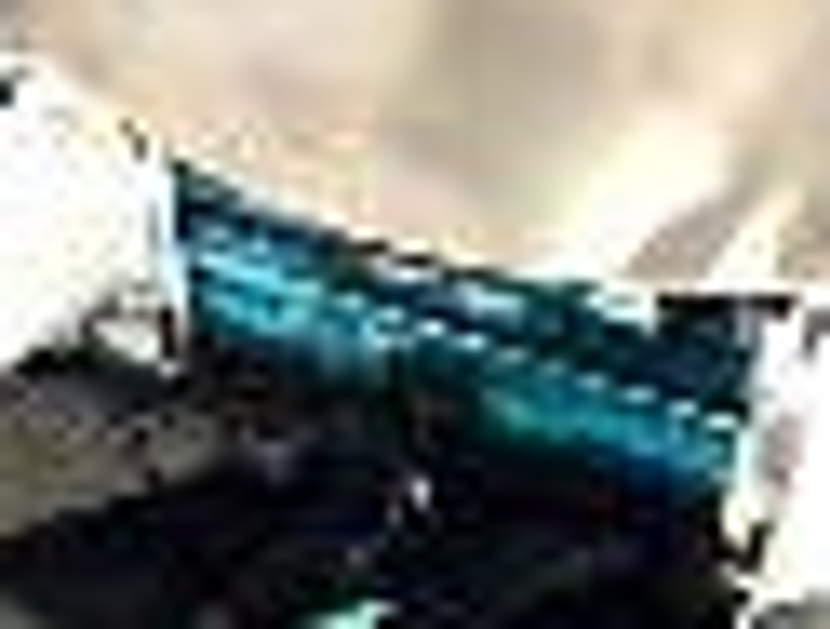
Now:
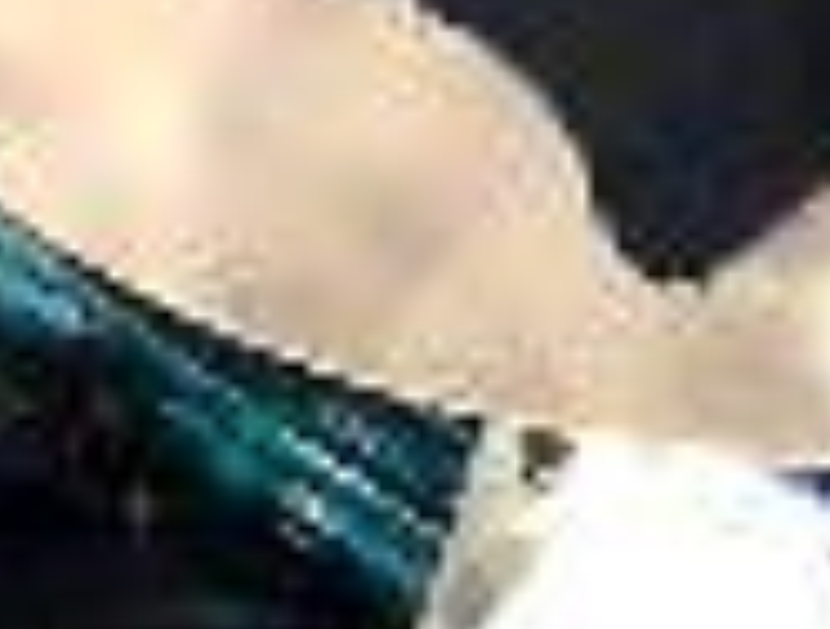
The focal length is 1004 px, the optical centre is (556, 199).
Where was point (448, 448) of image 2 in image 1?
[733, 352]
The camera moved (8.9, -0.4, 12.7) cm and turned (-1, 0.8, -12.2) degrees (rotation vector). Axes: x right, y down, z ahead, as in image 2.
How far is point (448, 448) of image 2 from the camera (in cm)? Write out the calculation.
Match in image 1: (733, 352)
Lens distortion: small
With the camera's turn undone = (733, 352) rotated by (1, -0.8, 12.2) degrees = (684, 366)
Disparity in x = 684 - 448 = 236 px
Pixels from centre = 684 - 556 = 128 px
Depth = (focal length * move right - pixels from centre * move ahead) / disparity = (1004 * 8.9 - 128 * 12.7) / 236 = (8935.6 - 1625.6) / 236 = 7310 / 236 = 31.0 cm
